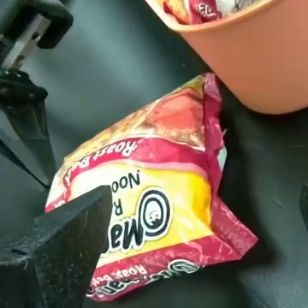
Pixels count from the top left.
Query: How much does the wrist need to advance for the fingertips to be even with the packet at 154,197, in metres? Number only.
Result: 0.018
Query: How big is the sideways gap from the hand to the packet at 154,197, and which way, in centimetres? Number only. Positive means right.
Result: -2.5
